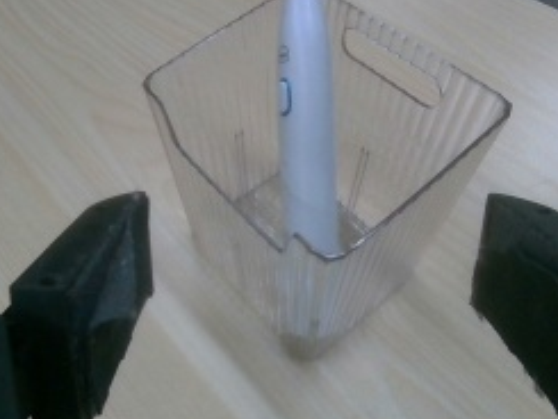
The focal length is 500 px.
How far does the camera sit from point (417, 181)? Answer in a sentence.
I'd estimate 229 mm.
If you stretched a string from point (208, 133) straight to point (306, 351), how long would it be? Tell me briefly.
112 mm
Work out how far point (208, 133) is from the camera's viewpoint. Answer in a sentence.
I'd estimate 236 mm.
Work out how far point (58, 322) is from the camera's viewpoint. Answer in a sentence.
It's 65 mm away.
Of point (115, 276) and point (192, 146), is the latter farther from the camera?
Yes.
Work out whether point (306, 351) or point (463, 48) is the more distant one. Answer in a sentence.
Point (463, 48) sits farther back.
